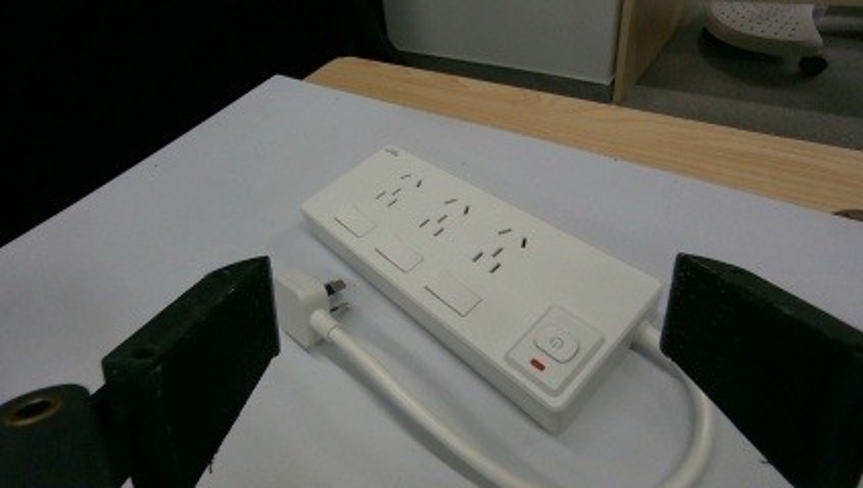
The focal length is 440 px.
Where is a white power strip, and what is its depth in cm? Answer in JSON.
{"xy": [534, 306], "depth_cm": 21.6}
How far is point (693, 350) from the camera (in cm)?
8.8
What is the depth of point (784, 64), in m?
1.387
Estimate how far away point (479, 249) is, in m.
0.247
